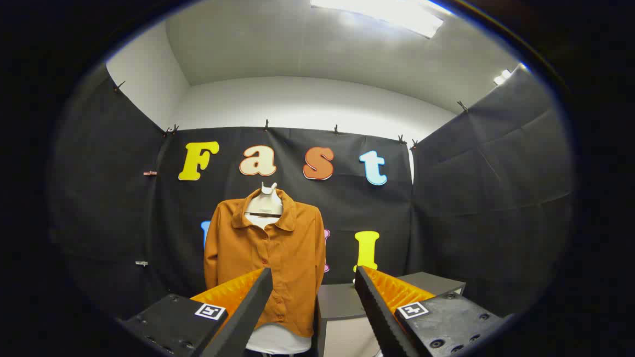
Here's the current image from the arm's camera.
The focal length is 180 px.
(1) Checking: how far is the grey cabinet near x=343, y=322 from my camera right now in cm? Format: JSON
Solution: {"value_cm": 31.8}
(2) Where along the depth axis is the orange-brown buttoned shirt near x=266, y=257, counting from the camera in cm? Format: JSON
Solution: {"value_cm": 52.6}
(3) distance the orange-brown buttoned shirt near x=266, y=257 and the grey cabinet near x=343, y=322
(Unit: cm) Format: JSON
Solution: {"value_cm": 34.5}
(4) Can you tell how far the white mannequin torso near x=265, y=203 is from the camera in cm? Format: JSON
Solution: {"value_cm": 63.6}
